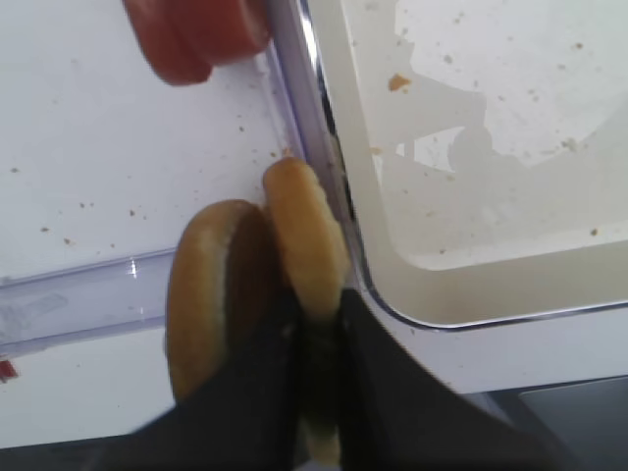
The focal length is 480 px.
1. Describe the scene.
Two tan, bread-like pieces stand on edge near the middle, partly over a pale tray or surface scattered with crumbs. To the right is an off-white tray with crumbs in it, and rounded red objects are at the top left. A dark, blurry shape covers part of the bottom.
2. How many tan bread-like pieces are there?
Two
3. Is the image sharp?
No, it is fairly soft and blurry, especially in the dark area at the bottom.
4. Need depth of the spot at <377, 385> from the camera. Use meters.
0.074 metres.
